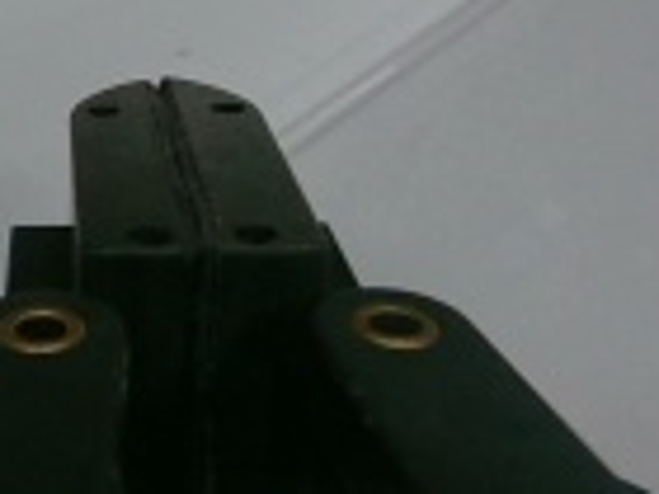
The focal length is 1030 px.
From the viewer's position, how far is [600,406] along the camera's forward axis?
15.0 centimetres

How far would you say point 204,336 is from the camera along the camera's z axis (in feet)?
0.281

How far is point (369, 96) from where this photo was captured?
16.3 cm

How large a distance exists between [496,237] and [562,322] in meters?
0.015

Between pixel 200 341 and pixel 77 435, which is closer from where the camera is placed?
pixel 77 435

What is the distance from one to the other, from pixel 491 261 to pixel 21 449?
10.3 cm

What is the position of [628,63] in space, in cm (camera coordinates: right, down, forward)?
(4.6, -3.0, 17.8)

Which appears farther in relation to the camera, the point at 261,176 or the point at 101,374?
the point at 261,176

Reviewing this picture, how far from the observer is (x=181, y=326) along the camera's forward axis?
85 mm

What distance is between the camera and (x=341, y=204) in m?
0.153

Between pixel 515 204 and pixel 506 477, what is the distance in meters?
0.098

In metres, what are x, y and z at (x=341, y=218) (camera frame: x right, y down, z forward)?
(0.001, -0.004, 0.152)

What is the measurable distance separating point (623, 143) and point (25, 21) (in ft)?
0.309

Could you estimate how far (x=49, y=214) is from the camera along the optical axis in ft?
0.461

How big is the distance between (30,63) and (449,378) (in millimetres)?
99

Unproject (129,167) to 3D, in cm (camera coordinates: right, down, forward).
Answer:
(-1.9, -0.8, 9.5)

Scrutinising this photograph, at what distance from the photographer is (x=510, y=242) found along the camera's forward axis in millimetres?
158

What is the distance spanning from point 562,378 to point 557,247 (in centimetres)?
2.0

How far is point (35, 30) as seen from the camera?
0.153 m

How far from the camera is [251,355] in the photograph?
8.6 cm

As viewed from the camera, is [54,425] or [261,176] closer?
[54,425]
